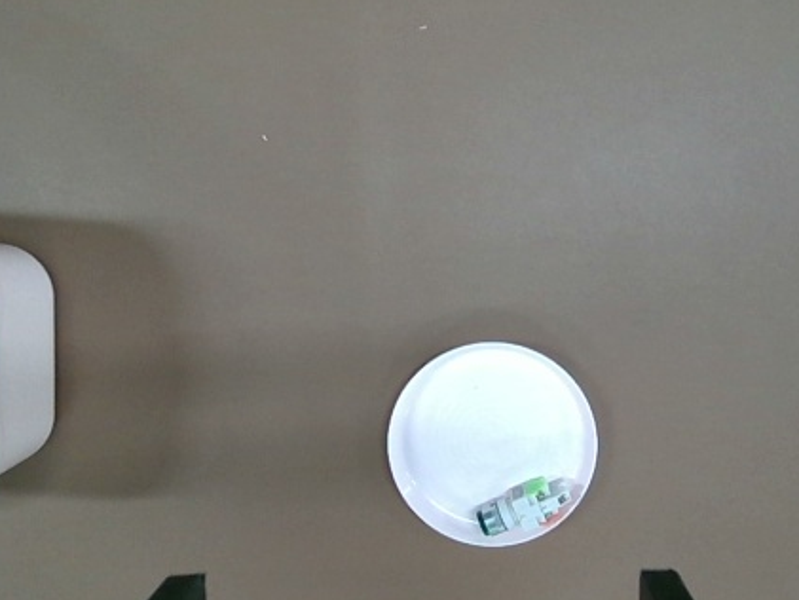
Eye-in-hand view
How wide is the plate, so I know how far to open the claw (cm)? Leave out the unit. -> 18.5
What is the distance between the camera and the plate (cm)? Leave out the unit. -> 65.8
